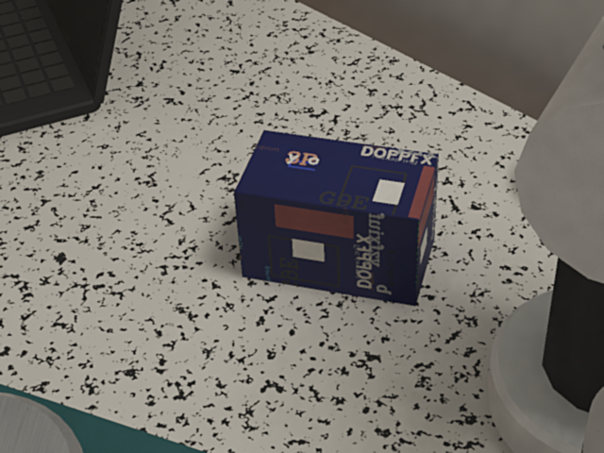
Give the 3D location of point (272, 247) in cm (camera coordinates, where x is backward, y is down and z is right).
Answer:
(-74.7, 1.4, -1.9)

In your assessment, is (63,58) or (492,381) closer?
(492,381)

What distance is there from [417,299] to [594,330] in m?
0.172

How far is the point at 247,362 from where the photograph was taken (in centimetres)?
71.9

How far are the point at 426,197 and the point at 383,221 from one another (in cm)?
3.1

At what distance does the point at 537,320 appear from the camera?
68.9 centimetres

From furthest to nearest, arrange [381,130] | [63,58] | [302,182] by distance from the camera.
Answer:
1. [63,58]
2. [381,130]
3. [302,182]

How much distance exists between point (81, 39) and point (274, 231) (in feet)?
0.953

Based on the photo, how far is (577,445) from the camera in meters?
0.621

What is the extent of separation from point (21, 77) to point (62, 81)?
36 millimetres

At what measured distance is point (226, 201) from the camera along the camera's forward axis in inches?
32.75

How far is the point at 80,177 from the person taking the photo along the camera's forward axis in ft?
2.814

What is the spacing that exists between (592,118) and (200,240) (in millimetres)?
366

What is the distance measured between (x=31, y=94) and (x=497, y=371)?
0.449 meters

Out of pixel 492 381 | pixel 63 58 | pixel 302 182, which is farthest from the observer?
pixel 63 58

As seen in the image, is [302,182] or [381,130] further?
[381,130]

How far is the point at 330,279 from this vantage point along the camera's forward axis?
2.469 feet

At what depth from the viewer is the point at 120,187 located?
2.782 ft

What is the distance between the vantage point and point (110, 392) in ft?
2.316

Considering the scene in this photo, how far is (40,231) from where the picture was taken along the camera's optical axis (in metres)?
0.816

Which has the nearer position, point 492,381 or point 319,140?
point 492,381

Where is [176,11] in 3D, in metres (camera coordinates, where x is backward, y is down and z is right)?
(-1.022, -0.187, -0.109)

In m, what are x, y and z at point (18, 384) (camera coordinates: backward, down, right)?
(-0.713, 0.096, -0.172)
